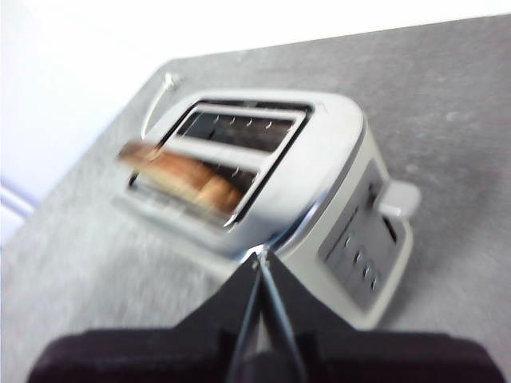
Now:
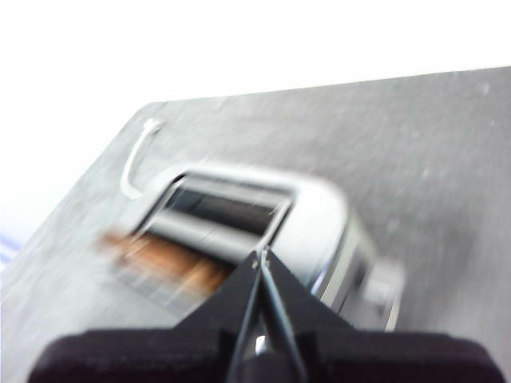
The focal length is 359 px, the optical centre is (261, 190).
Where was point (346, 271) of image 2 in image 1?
[360, 182]
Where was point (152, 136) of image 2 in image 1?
[172, 92]
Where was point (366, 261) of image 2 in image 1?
[381, 177]
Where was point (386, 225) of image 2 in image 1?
[404, 166]
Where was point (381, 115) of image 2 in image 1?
[406, 62]
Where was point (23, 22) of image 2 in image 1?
out of view
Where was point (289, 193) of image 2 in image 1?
[304, 109]
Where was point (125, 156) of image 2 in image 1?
[145, 112]
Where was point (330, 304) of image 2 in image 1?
[341, 211]
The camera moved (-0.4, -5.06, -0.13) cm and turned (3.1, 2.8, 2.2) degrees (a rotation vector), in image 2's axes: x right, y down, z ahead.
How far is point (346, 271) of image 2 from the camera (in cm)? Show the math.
In image 1: (360, 182)
Lens distortion: small
Without the rotation = (360, 182) rotated by (-3.1, -2.8, -2.2) degrees = (341, 198)
Disparity in y = 198 − 271 = -73 px
Pixels from centre = 198 − 190 = 8 px
Depth = (focal length × move down − pixels from centre × move ahead) ÷ disparity = (359 × (-5.06) − 8 × (-0.13)) ÷ (-73) = (-1816.54 − (-1.04)) ÷ (-73) = -1815.5 ÷ (-73) = 24.9 cm
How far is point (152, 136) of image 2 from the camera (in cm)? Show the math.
In image 1: (172, 92)
Lens distortion: small
Without the rotation = (172, 92) rotated by (-3.1, -2.8, -2.2) degrees = (151, 115)
Disparity in y = 115 − 136 = -21 px
Pixels from centre = 115 − 190 = -75 px
Depth = (focal length × move down − pixels from centre × move ahead) ÷ disparity = (359 × (-5.06) − (-75) × (-0.13)) ÷ (-21) = (-1816.54 − 9.75) ÷ (-21) = -1826.29 ÷ (-21) = 87.0 cm
